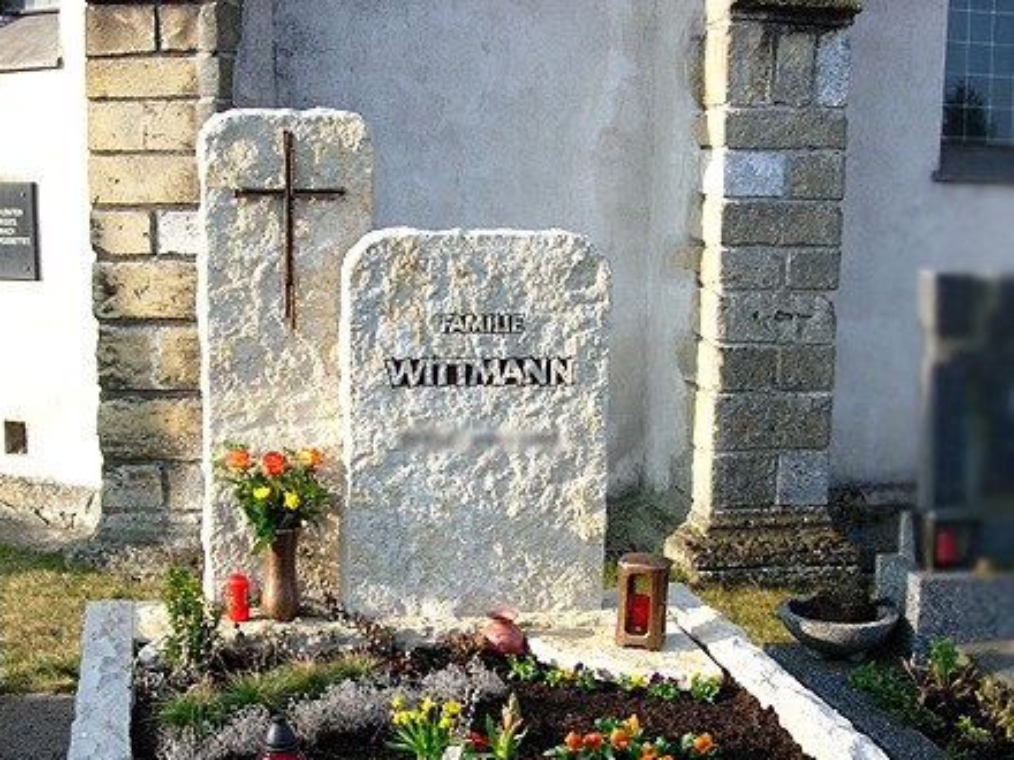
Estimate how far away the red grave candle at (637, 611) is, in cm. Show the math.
Opposite edges: (640, 593), (636, 634)
Physical span ~ 16.1 cm
Span in the image = sqrt((640 - 636)**2 + (634 - 593)**2) = 41 px
Focal length ~ 1670 px
Depth = focal length * physical span / span in the image = 1670 * 16.1 / 41 = 655.8 cm
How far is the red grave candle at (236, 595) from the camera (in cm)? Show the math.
Opposite edges: (238, 572), (237, 623)
Physical span ~ 19.9 cm
Span in the image = sqrt((238 - 237)**2 + (623 - 572)**2) = 51 px
Depth = focal length * physical span / span in the image = 1670 * 19.9 / 51 = 651.6 cm
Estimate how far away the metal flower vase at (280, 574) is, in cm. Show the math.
Opposite edges: (280, 529), (280, 621)
Physical span ~ 36.4 cm
Span in the image = 621 - 529 = 92 px
Depth = focal length * physical span / span in the image = 1670 * 36.4 / 92 = 660.7 cm
